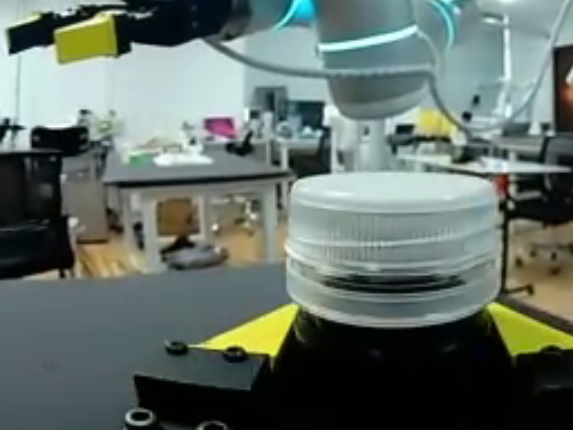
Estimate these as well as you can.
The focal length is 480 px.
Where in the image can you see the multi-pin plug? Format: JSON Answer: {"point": null}
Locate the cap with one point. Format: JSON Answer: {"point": [395, 242]}
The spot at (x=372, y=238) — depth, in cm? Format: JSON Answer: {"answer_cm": 9}
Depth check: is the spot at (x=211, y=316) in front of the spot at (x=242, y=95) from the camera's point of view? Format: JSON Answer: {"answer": true}
